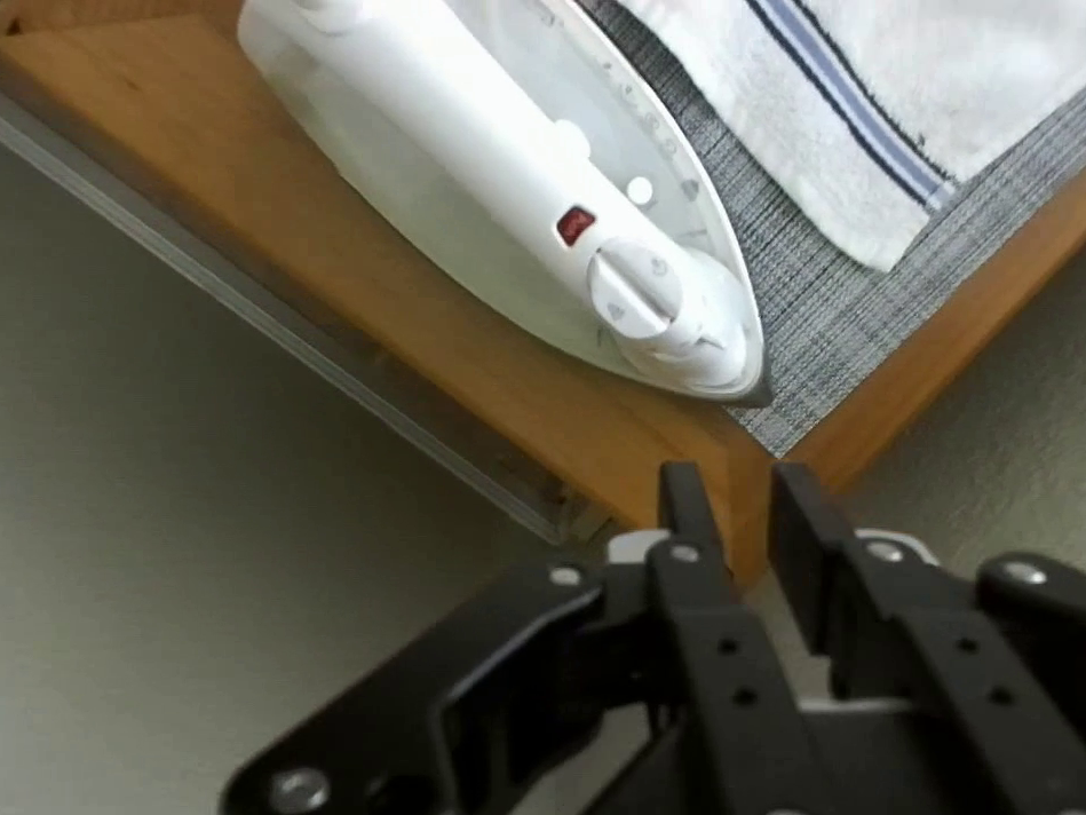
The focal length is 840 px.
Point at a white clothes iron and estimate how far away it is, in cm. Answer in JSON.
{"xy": [473, 104], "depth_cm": 23.7}
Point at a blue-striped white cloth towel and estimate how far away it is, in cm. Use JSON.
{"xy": [874, 93], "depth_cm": 35.4}
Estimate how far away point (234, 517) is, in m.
0.628
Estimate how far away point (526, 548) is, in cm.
93.9
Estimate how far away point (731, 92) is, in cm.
35.1
